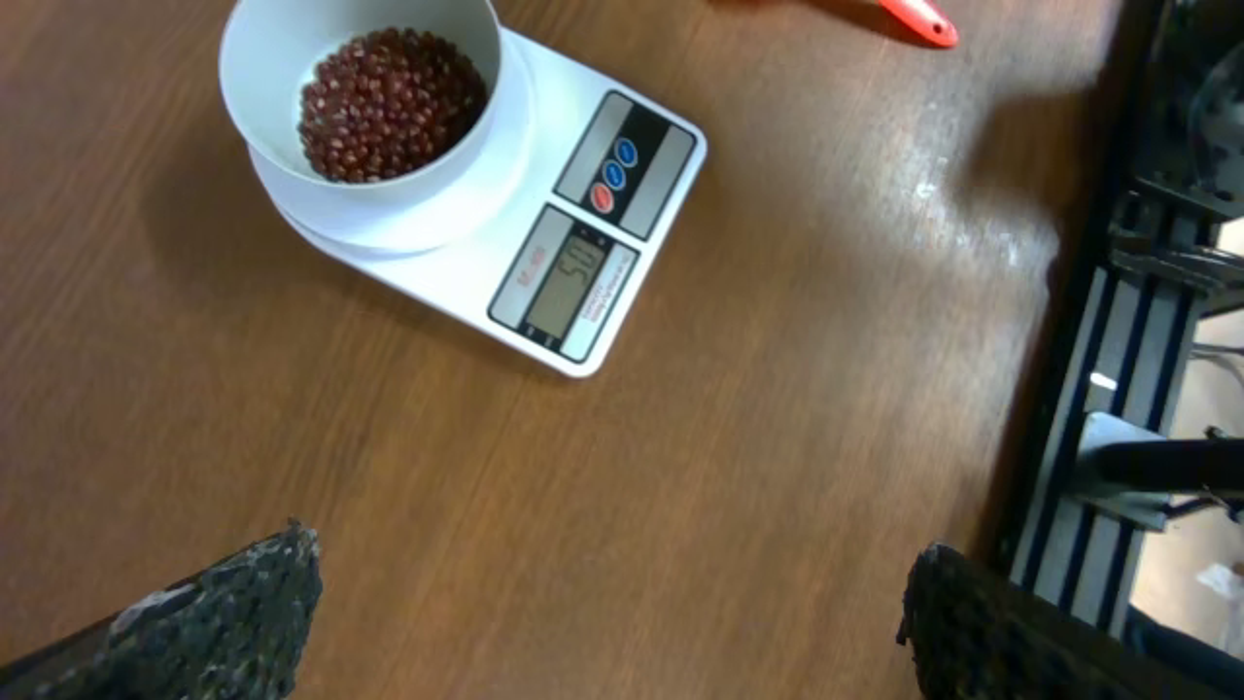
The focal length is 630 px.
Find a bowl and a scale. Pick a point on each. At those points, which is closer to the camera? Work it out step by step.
Bowl: pixel (282, 32), depth ≈ 28.9 cm
Scale: pixel (551, 222), depth ≈ 32.6 cm
Comparison: 28.9 < 32.6
Answer: bowl
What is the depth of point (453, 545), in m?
0.317
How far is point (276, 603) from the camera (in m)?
0.084
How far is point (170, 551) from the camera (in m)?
0.311
